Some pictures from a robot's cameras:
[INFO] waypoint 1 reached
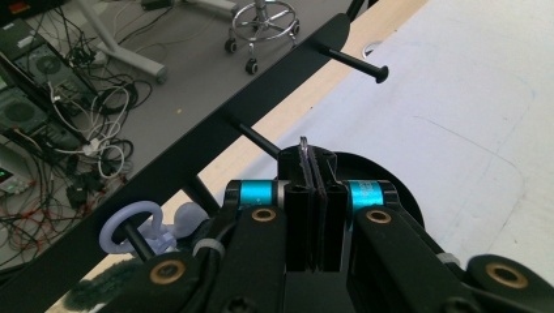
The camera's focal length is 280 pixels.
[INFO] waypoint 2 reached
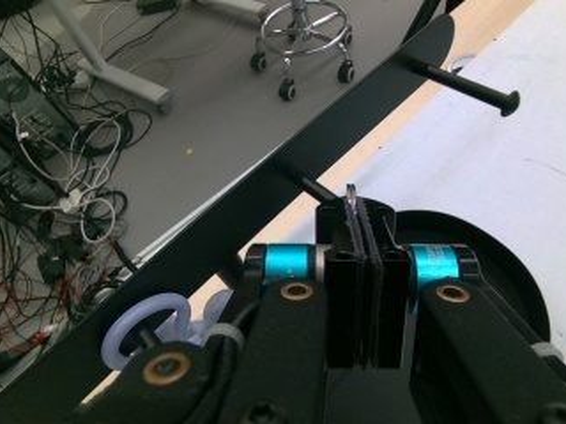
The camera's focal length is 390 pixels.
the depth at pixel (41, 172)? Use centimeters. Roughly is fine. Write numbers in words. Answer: one hundred twenty-five centimetres
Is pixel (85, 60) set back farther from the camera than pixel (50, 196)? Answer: yep
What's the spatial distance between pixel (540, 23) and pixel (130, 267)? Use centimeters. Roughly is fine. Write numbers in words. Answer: one hundred eleven centimetres
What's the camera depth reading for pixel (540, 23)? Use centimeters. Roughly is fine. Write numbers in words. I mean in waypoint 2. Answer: forty-one centimetres
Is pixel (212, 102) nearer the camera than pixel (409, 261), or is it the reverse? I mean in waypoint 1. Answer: pixel (409, 261)
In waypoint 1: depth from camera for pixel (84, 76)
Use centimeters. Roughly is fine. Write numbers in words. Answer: one hundred forty-six centimetres
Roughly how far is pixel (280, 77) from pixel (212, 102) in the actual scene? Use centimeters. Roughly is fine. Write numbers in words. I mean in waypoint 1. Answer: one hundred twenty-four centimetres
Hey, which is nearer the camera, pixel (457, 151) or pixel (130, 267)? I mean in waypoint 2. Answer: pixel (457, 151)
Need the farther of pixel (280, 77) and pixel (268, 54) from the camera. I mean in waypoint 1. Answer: pixel (268, 54)
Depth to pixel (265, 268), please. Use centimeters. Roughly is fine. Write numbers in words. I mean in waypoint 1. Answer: six centimetres
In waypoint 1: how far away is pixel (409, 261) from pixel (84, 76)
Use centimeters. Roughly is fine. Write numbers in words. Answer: one hundred eighty centimetres
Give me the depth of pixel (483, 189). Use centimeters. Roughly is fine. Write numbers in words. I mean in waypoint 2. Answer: thirty-one centimetres
